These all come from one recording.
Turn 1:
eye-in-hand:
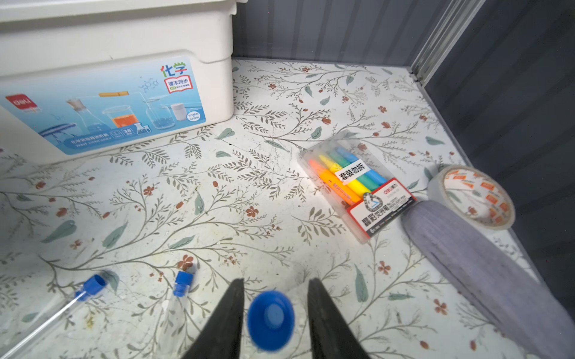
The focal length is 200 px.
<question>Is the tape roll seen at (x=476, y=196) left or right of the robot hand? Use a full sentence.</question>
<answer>The side of the gripper that the tape roll seen at (x=476, y=196) is on is the right.</answer>
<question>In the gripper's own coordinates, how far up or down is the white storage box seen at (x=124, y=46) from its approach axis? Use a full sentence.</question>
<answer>The up/down move of the end effector in its own frame that lines it up with the white storage box seen at (x=124, y=46) is 10.4 cm up.</answer>
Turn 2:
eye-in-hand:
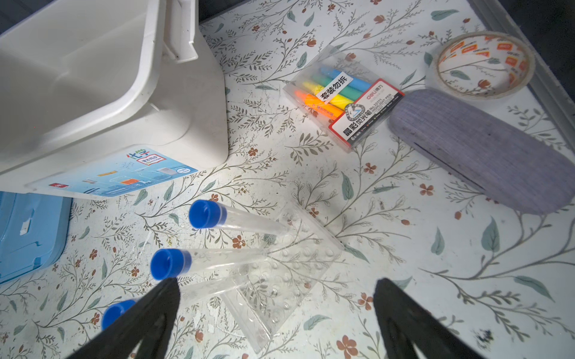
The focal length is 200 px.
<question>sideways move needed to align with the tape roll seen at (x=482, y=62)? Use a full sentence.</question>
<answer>The side offset from the fingertips to the tape roll seen at (x=482, y=62) works out to 25.7 cm to the right.</answer>
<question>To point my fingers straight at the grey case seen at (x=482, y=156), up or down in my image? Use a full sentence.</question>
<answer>For pointing at the grey case seen at (x=482, y=156), the required shift in the wrist image is up.</answer>
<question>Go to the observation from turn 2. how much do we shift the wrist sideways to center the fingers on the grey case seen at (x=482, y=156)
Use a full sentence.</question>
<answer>Relative to the jaws, the side-to-side position of the grey case seen at (x=482, y=156) is 19.5 cm to the right.</answer>
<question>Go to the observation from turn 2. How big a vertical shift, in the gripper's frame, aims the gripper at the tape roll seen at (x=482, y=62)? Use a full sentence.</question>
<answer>The vertical component of the tape roll seen at (x=482, y=62)'s offset from the gripper axis, in the wrist image, is 9.2 cm up.</answer>
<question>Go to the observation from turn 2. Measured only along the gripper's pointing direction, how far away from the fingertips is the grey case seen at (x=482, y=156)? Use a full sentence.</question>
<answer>The approach-axis offset between the TCP and the grey case seen at (x=482, y=156) is 11.2 cm.</answer>
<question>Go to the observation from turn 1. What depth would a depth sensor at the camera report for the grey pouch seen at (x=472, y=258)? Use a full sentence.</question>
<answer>The camera sees the grey pouch seen at (x=472, y=258) at a depth of 20.5 cm.</answer>
